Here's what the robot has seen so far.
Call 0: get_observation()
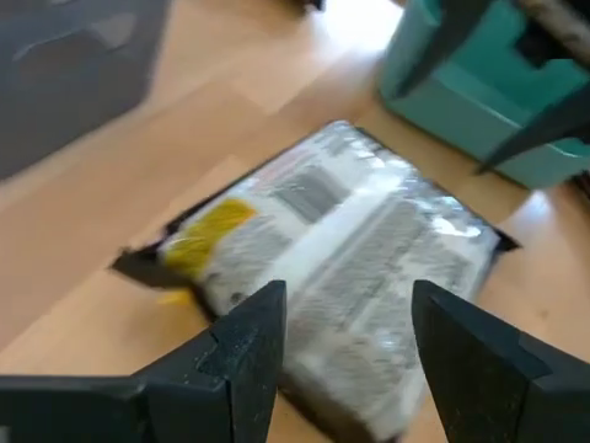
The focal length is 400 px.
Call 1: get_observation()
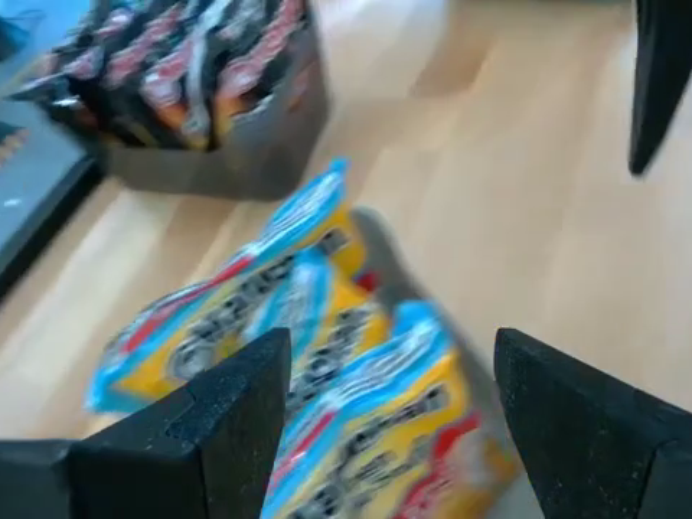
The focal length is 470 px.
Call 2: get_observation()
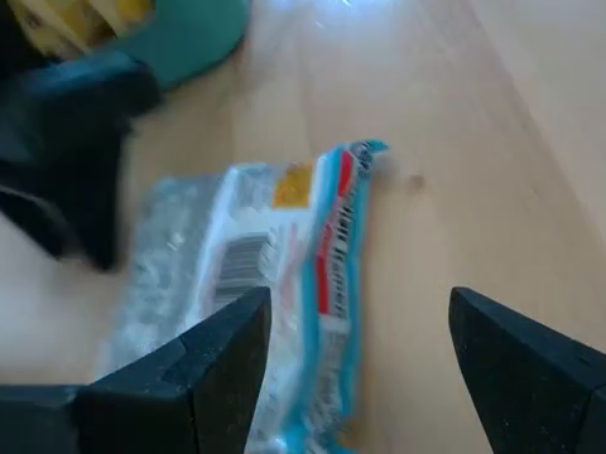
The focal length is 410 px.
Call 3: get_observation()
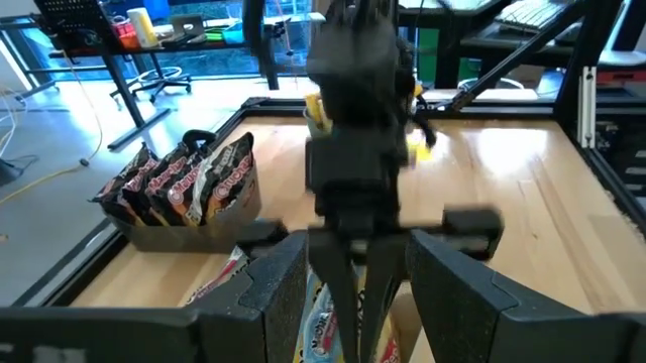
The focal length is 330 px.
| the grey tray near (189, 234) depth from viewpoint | 456 mm. |
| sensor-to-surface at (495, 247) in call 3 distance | 218 mm. |
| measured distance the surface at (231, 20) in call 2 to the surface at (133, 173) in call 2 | 119 mm. |
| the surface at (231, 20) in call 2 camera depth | 271 mm. |
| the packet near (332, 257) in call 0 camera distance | 154 mm. |
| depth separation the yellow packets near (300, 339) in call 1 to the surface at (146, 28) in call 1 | 162 mm. |
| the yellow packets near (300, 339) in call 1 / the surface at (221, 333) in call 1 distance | 36 mm. |
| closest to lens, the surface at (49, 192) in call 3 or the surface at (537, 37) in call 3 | The surface at (537, 37) in call 3. |
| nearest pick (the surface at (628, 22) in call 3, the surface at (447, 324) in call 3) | The surface at (447, 324) in call 3. |
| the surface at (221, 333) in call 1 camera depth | 200 mm. |
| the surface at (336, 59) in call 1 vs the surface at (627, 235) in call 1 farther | The surface at (336, 59) in call 1. |
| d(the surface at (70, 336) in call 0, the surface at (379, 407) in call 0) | 129 mm. |
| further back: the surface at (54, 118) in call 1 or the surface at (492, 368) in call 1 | The surface at (54, 118) in call 1. |
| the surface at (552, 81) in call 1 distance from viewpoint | 364 mm. |
